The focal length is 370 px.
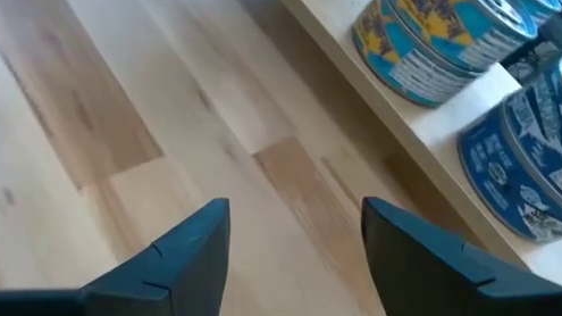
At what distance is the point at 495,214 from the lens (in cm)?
21.1

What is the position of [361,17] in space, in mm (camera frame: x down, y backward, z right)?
(-90, -235, 51)

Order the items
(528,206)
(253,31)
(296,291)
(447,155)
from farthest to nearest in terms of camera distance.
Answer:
1. (253,31)
2. (447,155)
3. (528,206)
4. (296,291)

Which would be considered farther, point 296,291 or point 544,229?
point 544,229

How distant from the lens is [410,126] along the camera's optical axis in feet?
0.720

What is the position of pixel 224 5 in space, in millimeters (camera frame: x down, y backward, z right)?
(-114, -271, -43)

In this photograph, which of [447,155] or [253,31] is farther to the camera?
[253,31]

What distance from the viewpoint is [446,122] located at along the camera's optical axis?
0.241 meters

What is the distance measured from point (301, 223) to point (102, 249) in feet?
0.325

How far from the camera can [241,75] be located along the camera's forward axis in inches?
9.41

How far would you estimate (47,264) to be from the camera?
0.133 metres

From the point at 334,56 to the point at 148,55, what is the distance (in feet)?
0.374

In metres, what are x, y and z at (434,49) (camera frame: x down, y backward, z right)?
(-0.059, -0.203, 0.083)

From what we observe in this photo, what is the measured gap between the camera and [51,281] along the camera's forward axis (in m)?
0.132

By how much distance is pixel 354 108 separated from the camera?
0.280 m

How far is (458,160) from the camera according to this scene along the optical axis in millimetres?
223

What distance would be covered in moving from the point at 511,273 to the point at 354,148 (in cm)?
19.2

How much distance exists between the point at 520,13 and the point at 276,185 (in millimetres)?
176

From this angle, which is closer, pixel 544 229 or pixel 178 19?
pixel 544 229

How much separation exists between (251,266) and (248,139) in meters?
0.074

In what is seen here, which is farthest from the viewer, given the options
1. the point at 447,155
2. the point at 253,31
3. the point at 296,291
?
the point at 253,31

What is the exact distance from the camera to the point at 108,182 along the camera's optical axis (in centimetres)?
16.0

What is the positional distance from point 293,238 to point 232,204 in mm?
37
